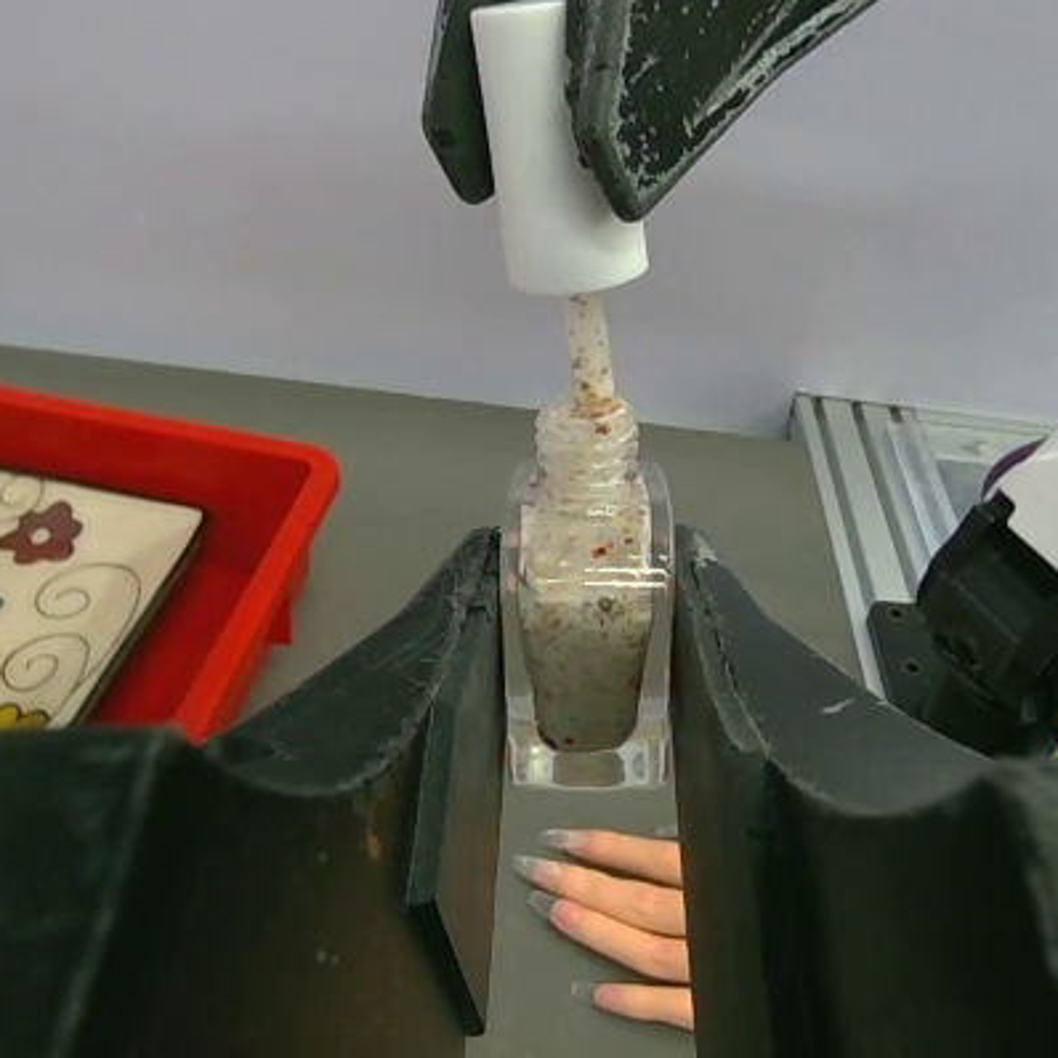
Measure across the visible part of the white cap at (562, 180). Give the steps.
Actual span: about 3.0 cm
Edge pixels: (529, 1), (583, 293)
Span in pixels = sqrt((583 - 529)^2 + (293 - 1)^2) = 297 px
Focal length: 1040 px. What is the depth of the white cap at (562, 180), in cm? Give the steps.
Distance = focal length * actual span / span in pixels = 1040 * 3.0 / 297 = 10.5 cm
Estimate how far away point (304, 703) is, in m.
0.087
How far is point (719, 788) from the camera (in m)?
0.079
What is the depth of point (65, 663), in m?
0.464
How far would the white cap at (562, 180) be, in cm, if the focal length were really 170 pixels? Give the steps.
Distance = focal length * actual span / span in pixels = 170 * 3.0 / 297 = 1.7 cm
